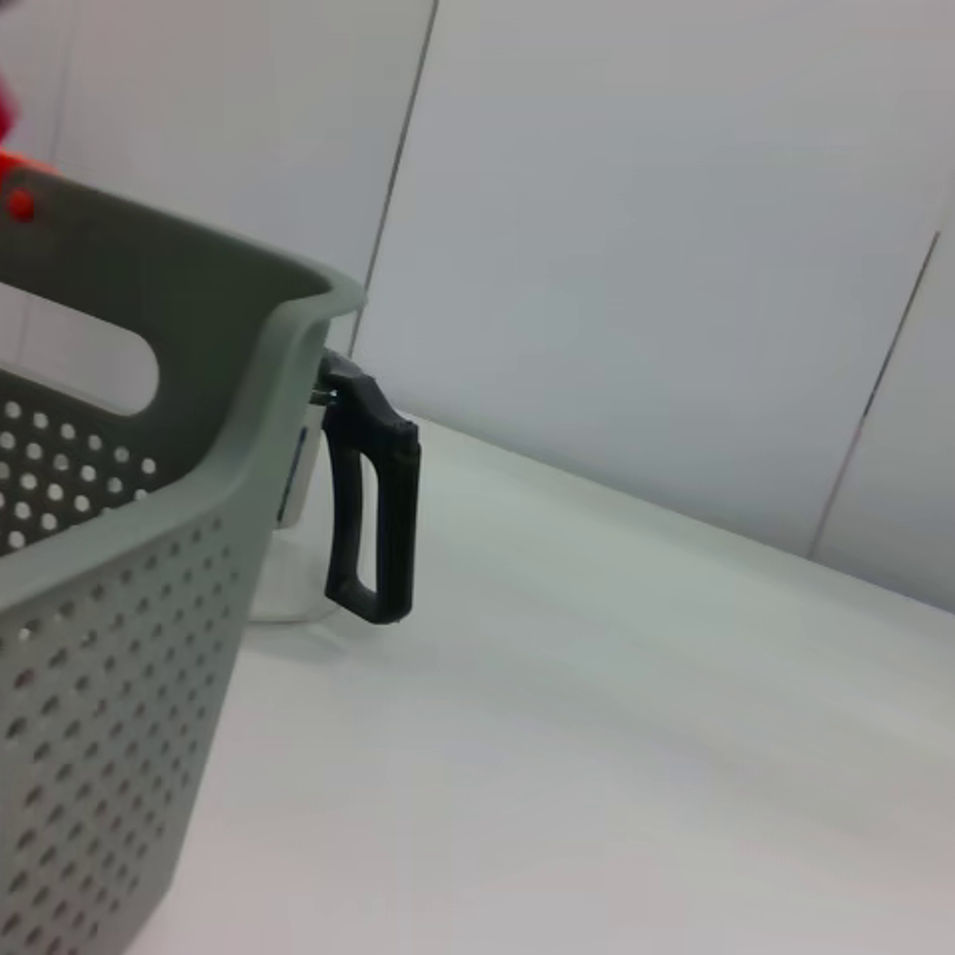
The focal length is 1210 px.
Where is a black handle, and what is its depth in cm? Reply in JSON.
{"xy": [363, 426], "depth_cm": 51.4}
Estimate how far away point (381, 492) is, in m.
0.522
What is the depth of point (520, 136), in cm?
88.1
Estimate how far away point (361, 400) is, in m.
0.515
